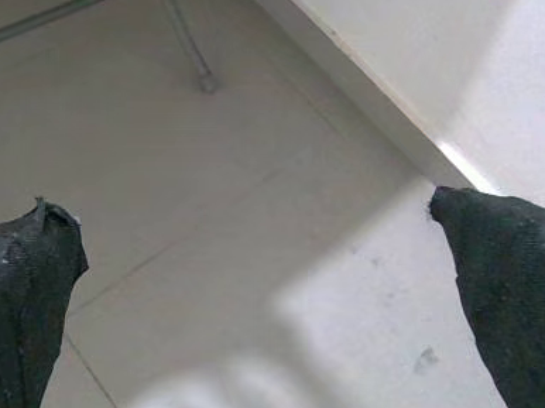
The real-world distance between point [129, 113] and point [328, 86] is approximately 35.4 cm.
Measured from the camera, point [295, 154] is 93.6 cm away.
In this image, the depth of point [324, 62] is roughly 102.8 cm.
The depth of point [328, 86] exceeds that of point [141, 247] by 19.6 cm.
